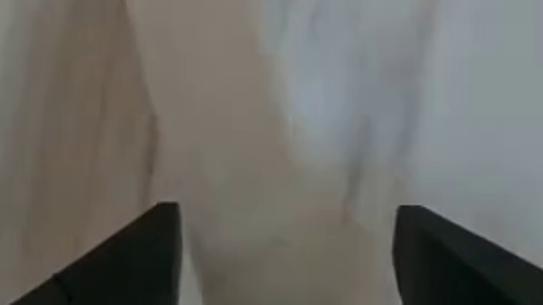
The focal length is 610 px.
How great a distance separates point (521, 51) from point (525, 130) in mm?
18

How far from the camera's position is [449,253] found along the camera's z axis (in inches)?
3.27

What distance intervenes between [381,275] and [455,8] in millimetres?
60

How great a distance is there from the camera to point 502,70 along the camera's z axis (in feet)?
0.453

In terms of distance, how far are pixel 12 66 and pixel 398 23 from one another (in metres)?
0.082

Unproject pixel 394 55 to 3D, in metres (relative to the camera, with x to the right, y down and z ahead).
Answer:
(0.026, -0.021, 0.134)

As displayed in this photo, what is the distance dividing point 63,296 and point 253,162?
6.6 cm

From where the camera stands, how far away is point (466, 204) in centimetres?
13.8

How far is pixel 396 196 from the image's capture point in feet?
0.445

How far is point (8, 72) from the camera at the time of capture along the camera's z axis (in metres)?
0.121

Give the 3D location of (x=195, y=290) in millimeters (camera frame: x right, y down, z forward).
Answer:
(-16, 29, 129)

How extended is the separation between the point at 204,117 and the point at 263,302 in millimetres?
41

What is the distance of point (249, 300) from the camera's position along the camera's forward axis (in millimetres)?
131

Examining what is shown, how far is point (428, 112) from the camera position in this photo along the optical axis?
136 millimetres

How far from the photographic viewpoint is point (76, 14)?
0.401ft

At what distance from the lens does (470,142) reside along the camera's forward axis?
13.8 cm

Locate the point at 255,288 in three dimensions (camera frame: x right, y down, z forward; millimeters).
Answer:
(-4, 29, 131)
